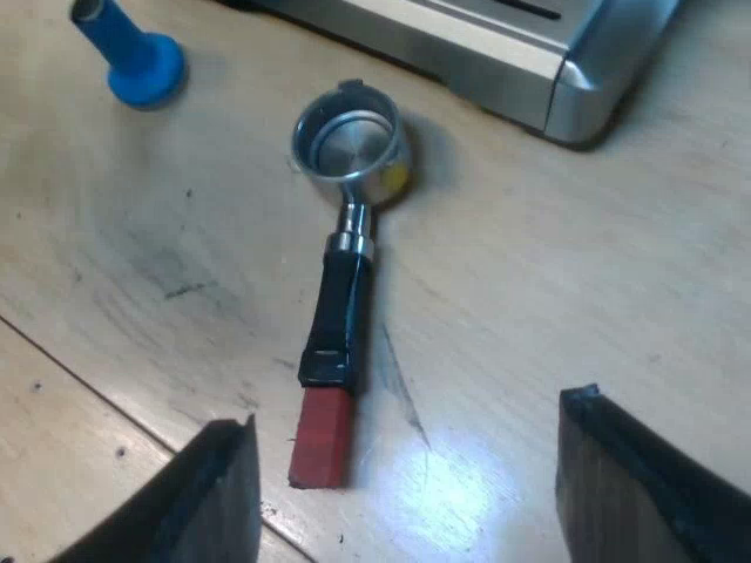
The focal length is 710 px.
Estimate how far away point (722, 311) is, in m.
0.34
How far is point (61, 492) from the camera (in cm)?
38.3
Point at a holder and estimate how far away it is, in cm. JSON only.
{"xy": [350, 143], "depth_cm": 39.3}
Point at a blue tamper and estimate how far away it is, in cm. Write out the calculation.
Location: (139, 53)
Endpoints: (71, 20), (177, 90)
Apparent size = sqrt((177 - 71)^2 + (90 - 20)^2) = 127 px
True size: about 7.1 cm
Distance = focal length * true size / apparent size = 710 * 7.1 / 127 = 39.7 cm
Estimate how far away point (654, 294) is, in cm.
34.7
